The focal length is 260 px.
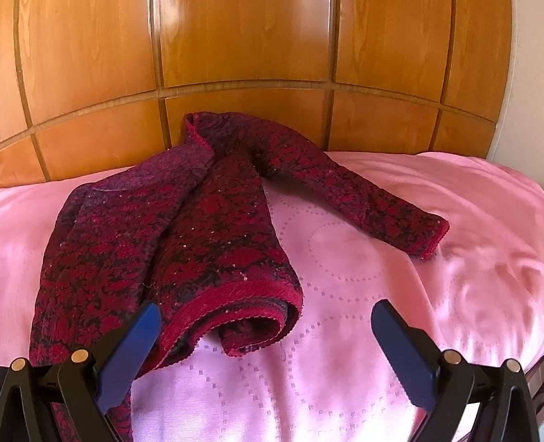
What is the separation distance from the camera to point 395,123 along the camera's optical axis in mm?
631

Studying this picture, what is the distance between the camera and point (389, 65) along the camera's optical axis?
52.4 centimetres

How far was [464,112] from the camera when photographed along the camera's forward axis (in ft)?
2.045

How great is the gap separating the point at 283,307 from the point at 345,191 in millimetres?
233

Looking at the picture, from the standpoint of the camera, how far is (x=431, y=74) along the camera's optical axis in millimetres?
542

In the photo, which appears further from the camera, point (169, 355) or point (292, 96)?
point (292, 96)

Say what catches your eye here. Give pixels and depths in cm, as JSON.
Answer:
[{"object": "pink bedspread", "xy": [347, 389], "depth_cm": 17.6}, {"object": "wooden headboard", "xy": [244, 37], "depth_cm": 45.1}, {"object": "rolled hem", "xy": [239, 307], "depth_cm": 15.4}]

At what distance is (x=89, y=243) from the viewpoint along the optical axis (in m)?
0.227

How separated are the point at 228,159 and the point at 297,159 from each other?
4.67 inches

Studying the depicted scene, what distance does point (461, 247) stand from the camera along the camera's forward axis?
12.58 inches

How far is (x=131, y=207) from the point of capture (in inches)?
11.43

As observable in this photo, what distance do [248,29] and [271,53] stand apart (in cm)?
7.8

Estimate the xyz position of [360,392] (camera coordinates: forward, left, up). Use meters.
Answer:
(0.173, -0.077, -0.145)

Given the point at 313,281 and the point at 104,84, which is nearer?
the point at 313,281

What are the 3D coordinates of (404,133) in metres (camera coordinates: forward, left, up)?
(0.653, -0.391, 0.261)

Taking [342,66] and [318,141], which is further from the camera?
[318,141]

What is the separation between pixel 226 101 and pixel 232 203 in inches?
15.40

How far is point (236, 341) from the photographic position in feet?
0.597
